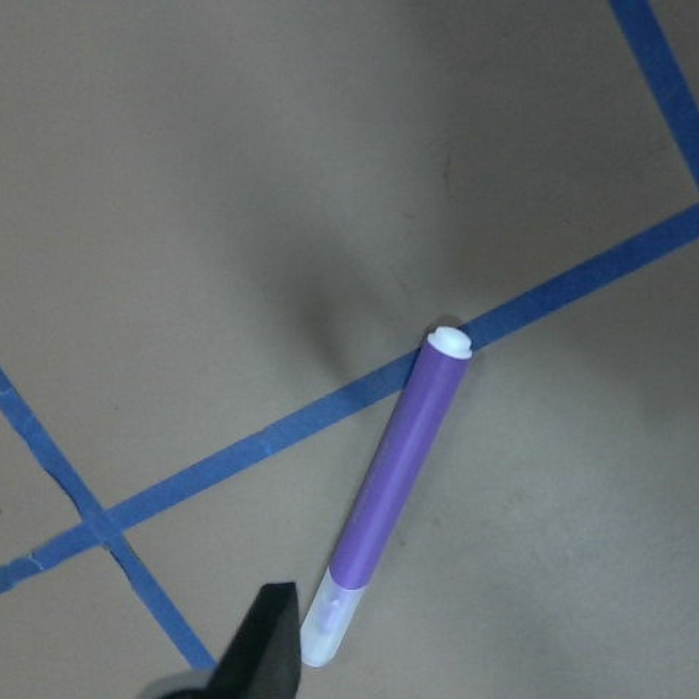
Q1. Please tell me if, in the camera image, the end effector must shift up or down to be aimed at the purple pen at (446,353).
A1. up

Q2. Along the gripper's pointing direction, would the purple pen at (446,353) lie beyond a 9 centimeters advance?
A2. no

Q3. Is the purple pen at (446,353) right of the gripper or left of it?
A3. left

